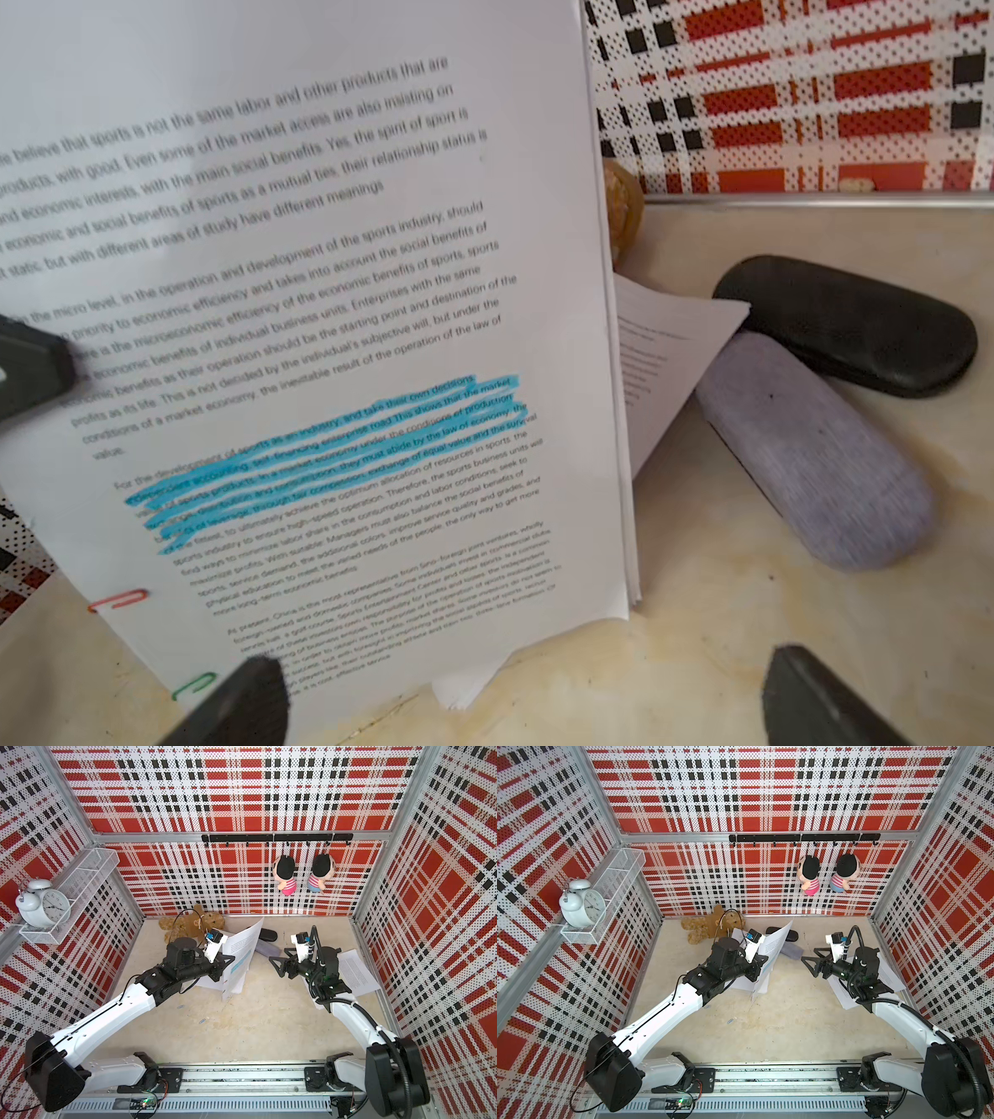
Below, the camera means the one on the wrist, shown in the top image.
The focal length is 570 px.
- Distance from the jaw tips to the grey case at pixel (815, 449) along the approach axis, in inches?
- 7.5 inches.
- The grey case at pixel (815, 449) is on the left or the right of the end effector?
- Right.
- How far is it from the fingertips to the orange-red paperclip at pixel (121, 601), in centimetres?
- 19.8 centimetres.
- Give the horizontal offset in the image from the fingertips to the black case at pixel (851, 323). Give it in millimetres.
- 200 millimetres to the right.
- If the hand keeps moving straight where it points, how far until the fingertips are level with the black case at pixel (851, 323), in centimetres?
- 26.1 centimetres.
